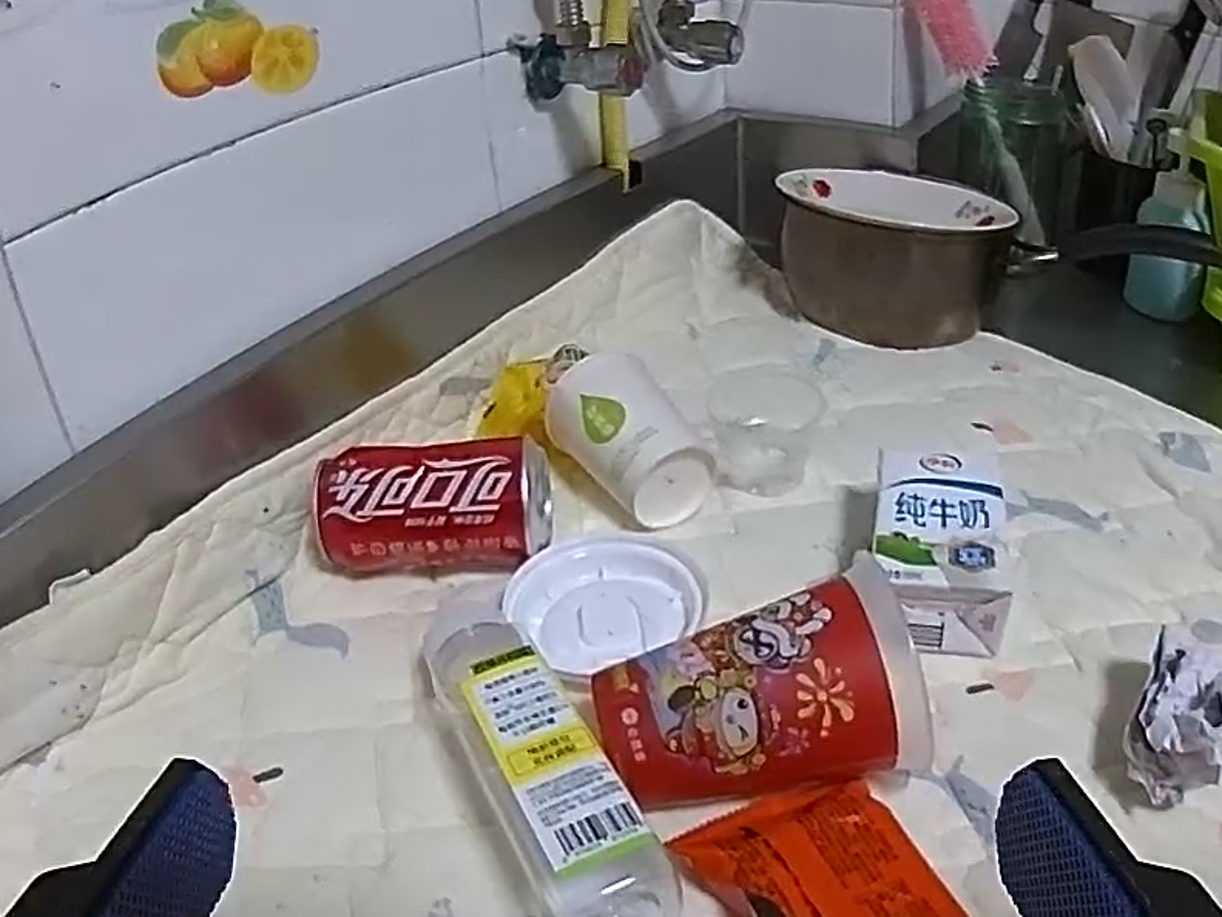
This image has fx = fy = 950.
<question>If the robot visits the red can at <388, 502> first and then the white paper cup at <610, 419>, which way does it travel between them, right or left?</question>
<answer>Right.</answer>
<question>Which side of the white paper cup at <610, 419>, right or left as the camera sees it, would you poke so that it slides closer to the red can at <388, 502>?</question>
<answer>Right.</answer>
